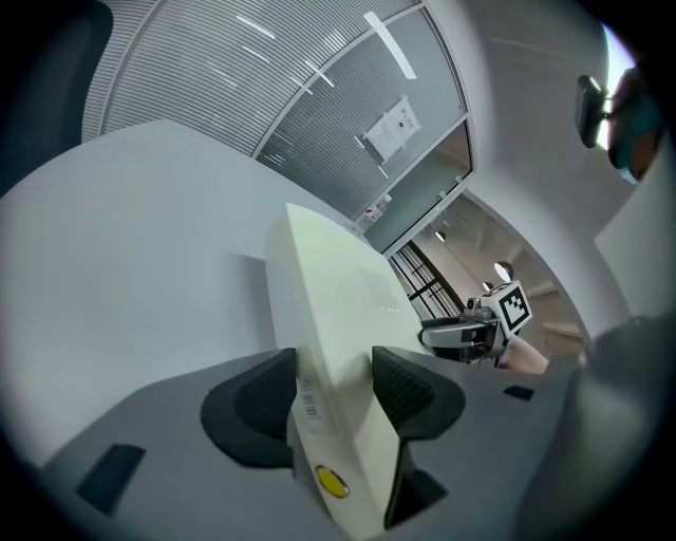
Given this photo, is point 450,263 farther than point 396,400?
Yes

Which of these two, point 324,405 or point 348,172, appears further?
point 348,172

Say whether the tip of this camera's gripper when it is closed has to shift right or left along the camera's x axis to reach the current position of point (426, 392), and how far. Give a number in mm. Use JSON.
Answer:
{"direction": "right", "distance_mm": 27}

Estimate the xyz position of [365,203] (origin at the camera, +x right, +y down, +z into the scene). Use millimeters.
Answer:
(289, -653, 1450)

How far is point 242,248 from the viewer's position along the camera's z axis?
202 millimetres

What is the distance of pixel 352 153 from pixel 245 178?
1009 mm

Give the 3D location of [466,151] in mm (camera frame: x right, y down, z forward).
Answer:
(1591, -1464, 1344)

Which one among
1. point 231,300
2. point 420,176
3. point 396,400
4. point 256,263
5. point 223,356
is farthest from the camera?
point 420,176

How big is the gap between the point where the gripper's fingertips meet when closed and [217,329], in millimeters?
114

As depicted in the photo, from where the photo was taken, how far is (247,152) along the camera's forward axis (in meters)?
0.785

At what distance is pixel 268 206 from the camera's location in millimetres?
335

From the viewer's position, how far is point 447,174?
1.592m

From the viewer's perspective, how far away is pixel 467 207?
2281 mm

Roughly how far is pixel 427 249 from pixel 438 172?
2.702m

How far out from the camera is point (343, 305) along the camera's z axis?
122 millimetres

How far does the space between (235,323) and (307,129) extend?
1.180 meters

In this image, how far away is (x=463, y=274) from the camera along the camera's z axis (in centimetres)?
345.4

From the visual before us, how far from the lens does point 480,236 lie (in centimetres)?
244.6

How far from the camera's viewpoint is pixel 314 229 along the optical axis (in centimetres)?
15.0

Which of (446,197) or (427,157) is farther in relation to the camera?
(446,197)

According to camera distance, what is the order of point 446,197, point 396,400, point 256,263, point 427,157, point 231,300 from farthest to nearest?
point 446,197 > point 427,157 > point 256,263 > point 231,300 > point 396,400

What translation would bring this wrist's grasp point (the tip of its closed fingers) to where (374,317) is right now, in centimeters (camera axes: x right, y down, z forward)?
(2.6, -1.2, 2.7)

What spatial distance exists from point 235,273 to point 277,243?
0.078 m

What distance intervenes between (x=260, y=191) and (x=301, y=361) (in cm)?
40.1

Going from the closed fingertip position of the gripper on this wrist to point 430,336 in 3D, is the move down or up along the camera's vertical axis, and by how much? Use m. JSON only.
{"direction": "down", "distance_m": 0.033}

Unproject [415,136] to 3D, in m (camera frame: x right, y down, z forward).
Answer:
(0.676, -1.143, 1.032)

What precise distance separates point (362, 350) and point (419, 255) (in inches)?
102.37
